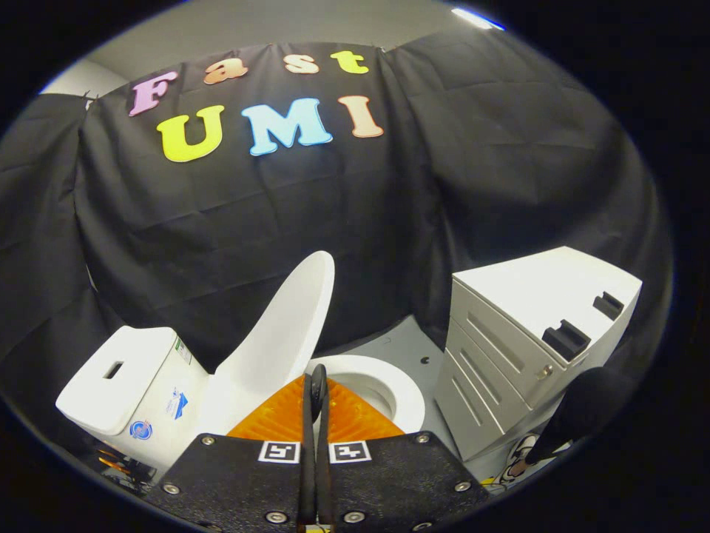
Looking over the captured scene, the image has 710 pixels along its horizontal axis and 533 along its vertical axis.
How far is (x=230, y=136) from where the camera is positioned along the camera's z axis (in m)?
0.79

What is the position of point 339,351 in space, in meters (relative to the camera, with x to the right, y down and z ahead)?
(-0.076, 0.527, 1.243)

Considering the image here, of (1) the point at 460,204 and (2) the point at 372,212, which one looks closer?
(1) the point at 460,204

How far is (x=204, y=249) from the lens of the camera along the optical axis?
84.6 cm

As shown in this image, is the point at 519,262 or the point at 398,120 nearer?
the point at 519,262

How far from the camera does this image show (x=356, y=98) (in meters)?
0.92

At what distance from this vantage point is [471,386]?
45.3 centimetres

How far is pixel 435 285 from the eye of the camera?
1.27 meters

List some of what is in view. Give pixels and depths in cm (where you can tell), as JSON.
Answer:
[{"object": "grey floor", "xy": [387, 344], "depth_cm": 125.5}, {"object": "white drawer cabinet", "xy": [528, 340]}, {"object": "toilet lid", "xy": [283, 332]}, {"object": "white seat ring", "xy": [401, 389]}]

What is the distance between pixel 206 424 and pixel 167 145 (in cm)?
116.9

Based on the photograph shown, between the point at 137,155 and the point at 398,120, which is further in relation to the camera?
the point at 398,120

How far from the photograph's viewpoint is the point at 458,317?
535mm

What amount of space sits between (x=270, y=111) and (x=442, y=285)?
129.5 cm

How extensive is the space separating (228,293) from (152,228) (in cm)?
47.6

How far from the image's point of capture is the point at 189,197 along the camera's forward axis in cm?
78.1

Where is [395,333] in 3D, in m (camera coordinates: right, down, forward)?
(0.240, 0.434, 1.331)

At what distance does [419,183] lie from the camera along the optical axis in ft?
3.56

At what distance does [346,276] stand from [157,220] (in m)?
0.90
